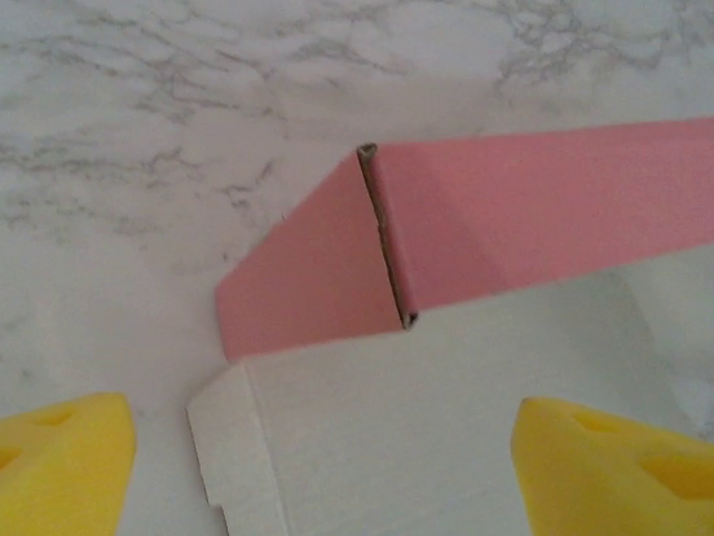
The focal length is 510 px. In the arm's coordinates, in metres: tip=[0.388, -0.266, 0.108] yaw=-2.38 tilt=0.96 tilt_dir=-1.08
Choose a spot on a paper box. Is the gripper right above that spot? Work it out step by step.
Paper box: at (414, 228)
Spot straight below the gripper: (228, 446)
Gap right in the picture ≈ 0.004 m
Gap up in the picture ≈ 0.027 m
Picture right, in the arm's axes = (cos(yaw), sin(yaw)) = (cos(-2.38), sin(-2.38)) = (-0.724, -0.690)
Picture up, in the arm's axes = (-sin(yaw), cos(yaw)) = (0.690, -0.724)
Move = gap right * picture right + gap up * picture up = 0.004 * (-0.724, -0.690) + 0.027 * (0.690, -0.724) = (0.016, -0.022) m
New position = tip + move = (0.388, -0.266) + (0.016, -0.022) = (0.404, -0.288) m
Length of the move = sqrt(0.016^2 + (-0.022)^2) = 0.027 m
Lined up (within 0.02 m)? 0.027 >= 0.02, so no
